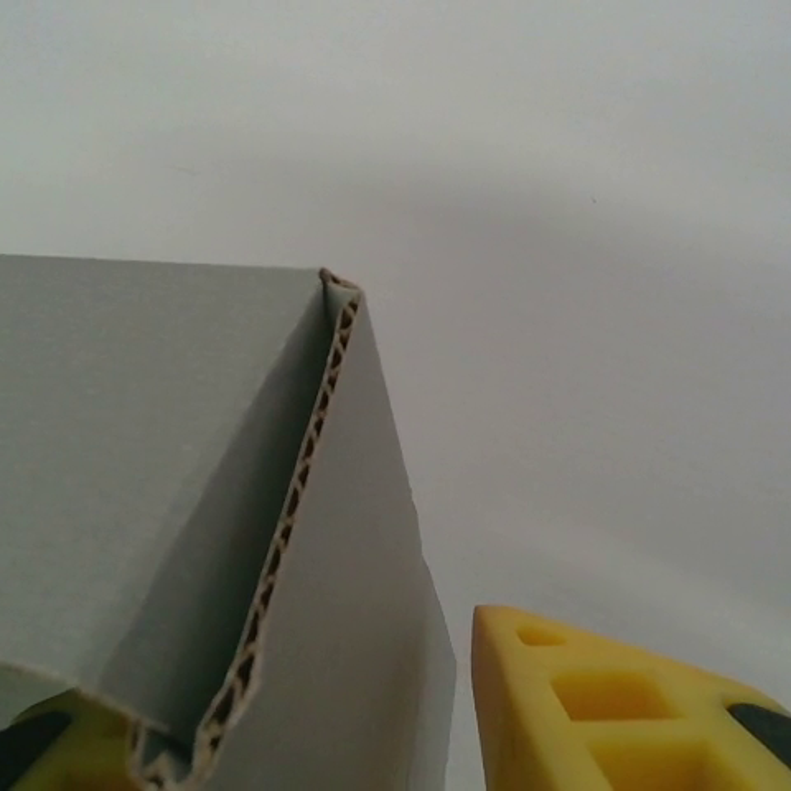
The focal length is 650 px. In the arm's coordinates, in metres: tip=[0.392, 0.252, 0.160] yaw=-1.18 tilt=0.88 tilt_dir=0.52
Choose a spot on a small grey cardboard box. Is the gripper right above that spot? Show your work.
Small grey cardboard box: at (135, 495)
Where the gripper would land: (454, 661)
Gap right in the image ≈ -0.018 m
Gap up in the image ≈ 0.012 m
Image right, in the arm's axes = (cos(yaw), sin(yaw)) = (cos(-1.18), sin(-1.18)) = (0.381, -0.925)
Image up, in the arm's axes = (-sin(yaw), cos(yaw)) = (0.925, 0.381)
Move = gap right × image right + gap up × image up = -0.018 × (0.381, -0.925) + 0.012 × (0.925, 0.381) = (0.004, 0.021) m
Target = tip + move = (0.392, 0.252) + (0.004, 0.021) = (0.396, 0.273) m
Length of the move = √(0.004² + 0.021²) = 0.021 m
Lined up (within 0.02 m)? 0.021 ≥ 0.02, so no
